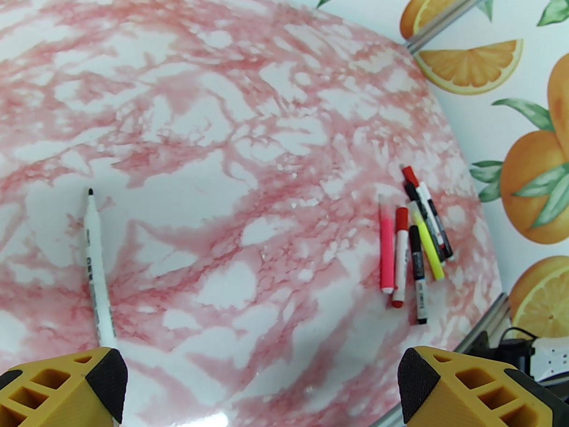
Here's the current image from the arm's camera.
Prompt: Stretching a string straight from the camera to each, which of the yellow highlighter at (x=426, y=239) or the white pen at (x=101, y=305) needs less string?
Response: the white pen

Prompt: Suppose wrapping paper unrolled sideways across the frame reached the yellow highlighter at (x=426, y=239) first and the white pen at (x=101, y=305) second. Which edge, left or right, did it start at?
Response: right

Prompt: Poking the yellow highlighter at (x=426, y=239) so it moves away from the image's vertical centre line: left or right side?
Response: left

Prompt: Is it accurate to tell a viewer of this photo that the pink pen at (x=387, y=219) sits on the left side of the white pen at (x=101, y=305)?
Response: no

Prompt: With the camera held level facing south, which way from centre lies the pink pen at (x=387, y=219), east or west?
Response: west

